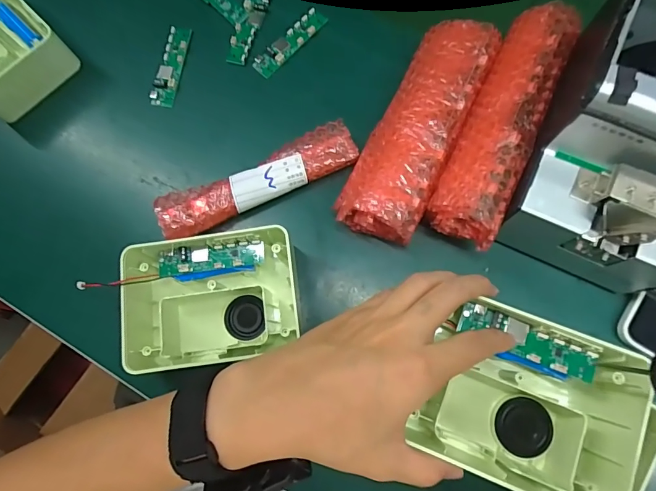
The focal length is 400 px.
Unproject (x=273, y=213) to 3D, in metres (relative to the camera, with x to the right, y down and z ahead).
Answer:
(-0.053, -0.031, 0.391)

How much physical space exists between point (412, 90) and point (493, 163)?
102 millimetres

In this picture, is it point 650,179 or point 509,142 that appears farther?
point 509,142

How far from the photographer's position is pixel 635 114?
0.802 ft

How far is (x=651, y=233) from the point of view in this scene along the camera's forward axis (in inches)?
10.81

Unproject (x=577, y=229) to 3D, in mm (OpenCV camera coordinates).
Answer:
(178, -12, 288)

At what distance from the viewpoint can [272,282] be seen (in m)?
0.37

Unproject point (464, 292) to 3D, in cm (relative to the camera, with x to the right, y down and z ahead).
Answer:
(8.4, 2.9, 25.0)

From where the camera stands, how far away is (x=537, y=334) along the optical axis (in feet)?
0.91

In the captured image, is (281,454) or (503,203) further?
(503,203)

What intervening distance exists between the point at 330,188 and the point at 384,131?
73mm

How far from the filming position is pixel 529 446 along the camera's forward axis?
0.914ft

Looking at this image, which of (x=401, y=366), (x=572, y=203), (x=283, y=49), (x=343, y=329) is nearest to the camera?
(x=401, y=366)

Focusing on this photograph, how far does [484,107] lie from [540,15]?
8.8 cm

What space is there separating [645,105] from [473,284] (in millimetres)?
145

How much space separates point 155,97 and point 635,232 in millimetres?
438

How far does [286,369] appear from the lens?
0.23 metres

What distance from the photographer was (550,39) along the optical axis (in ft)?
1.08

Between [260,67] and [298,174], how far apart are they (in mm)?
135

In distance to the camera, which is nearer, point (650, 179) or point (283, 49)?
point (650, 179)

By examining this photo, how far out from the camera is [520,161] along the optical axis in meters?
0.32

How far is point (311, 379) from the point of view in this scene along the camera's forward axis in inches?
8.92

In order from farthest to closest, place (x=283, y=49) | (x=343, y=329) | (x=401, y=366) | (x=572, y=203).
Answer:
(x=283, y=49) → (x=572, y=203) → (x=343, y=329) → (x=401, y=366)
